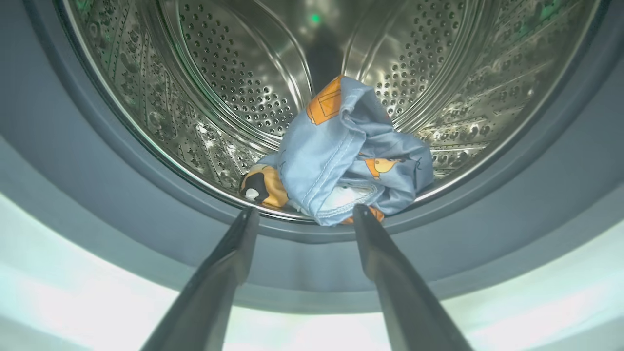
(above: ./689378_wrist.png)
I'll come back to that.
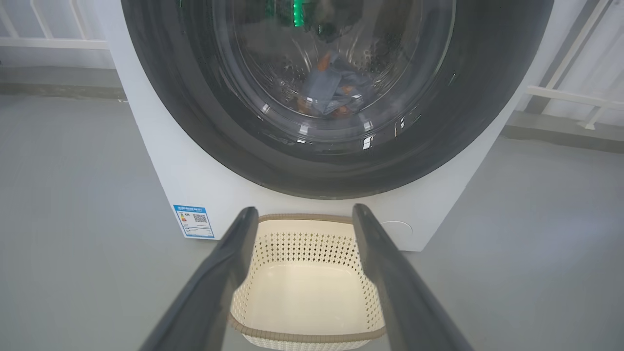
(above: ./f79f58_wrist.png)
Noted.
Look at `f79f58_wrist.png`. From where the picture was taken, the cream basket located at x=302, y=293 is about 48.6 centimetres away.
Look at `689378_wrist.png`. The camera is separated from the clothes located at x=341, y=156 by 16.6 centimetres.
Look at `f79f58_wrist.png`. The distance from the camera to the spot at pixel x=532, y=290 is 51.5 centimetres.
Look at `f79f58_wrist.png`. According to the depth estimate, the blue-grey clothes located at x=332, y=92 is 41.2 centimetres from the camera.
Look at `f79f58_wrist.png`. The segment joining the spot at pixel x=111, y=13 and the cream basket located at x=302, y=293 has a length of 54.3 centimetres.
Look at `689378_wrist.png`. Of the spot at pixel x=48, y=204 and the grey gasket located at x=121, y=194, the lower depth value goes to the spot at pixel x=48, y=204.
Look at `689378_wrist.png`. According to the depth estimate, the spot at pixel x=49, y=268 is 11.8 centimetres from the camera.
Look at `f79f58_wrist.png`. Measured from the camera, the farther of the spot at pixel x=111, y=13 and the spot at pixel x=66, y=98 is the spot at pixel x=66, y=98.
